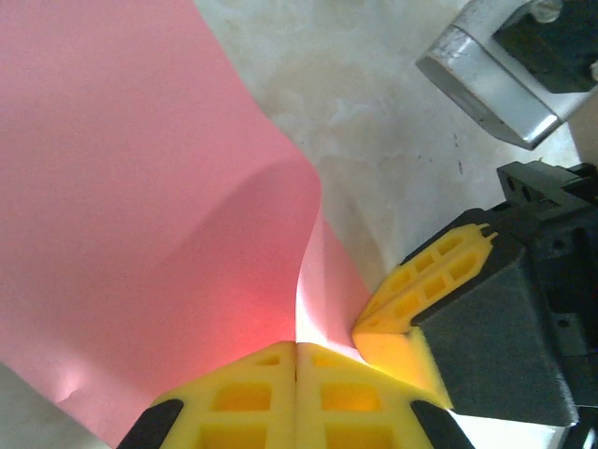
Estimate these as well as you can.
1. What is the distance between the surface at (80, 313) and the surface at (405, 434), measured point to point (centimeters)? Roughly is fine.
8 centimeters.
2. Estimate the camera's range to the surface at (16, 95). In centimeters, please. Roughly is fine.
9 centimeters.
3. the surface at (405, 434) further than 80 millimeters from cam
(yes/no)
No.
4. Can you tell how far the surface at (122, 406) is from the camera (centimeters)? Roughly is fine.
10 centimeters.
